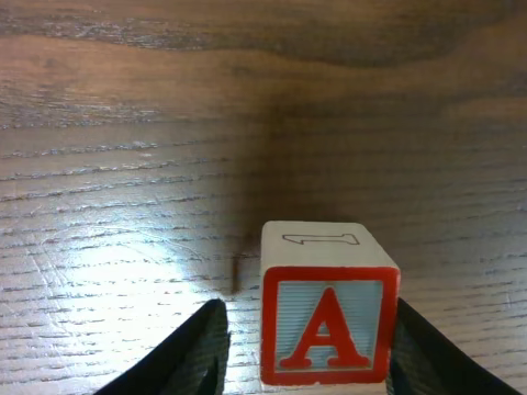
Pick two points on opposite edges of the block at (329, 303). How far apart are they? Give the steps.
Real size ≈ 2.8 cm
Edge pixels: (263, 303), (396, 304)
Apparent size = √((396 − 263)² + (304 − 303)²) = 133 px
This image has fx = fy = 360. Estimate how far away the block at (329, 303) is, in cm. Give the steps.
Depth = focal length × real size ÷ apparent size = 360 × 2.8 ÷ 133 = 7.6 cm
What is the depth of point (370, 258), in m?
0.078
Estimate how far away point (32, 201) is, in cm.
9.4
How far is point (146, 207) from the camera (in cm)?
9.8
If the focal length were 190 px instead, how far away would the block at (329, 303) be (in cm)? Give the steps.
Depth = focal length × real size ÷ apparent size = 190 × 2.8 ÷ 133 = 4.0 cm
